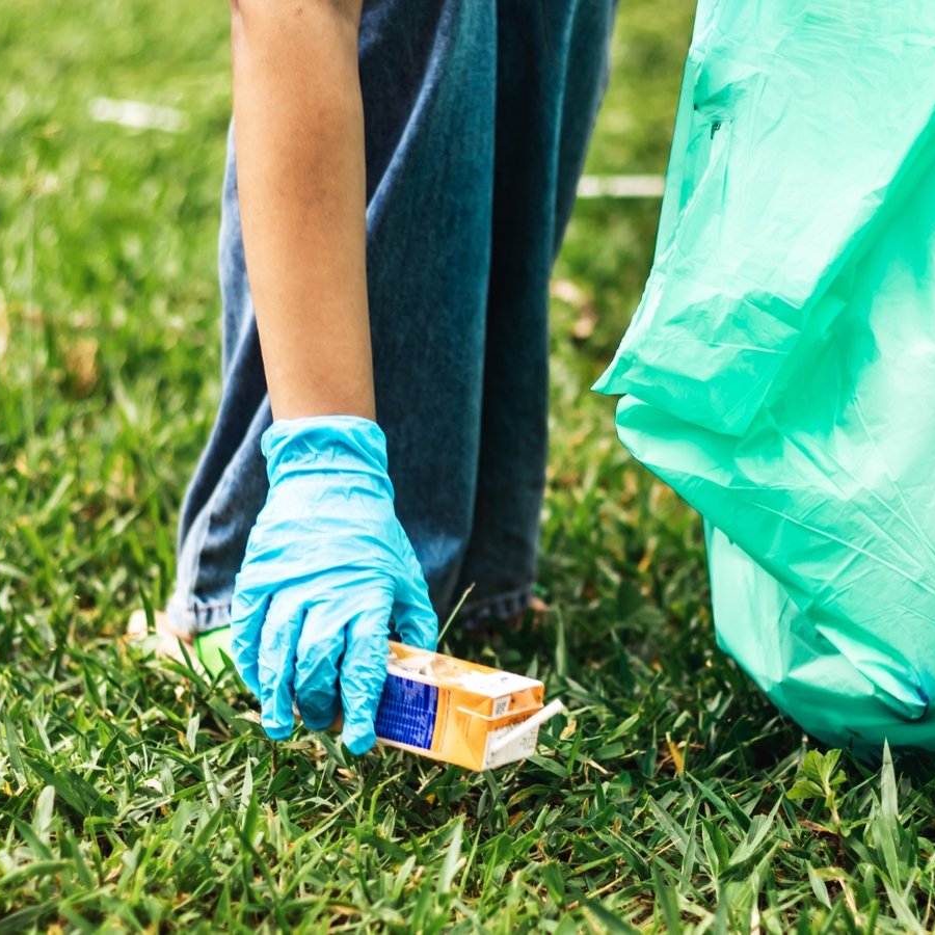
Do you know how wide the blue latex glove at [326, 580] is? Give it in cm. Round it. about 10 cm
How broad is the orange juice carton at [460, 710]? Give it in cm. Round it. about 6 cm
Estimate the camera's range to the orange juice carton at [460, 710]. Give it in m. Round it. about 1.13 m
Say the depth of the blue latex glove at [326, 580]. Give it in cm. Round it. about 115 cm
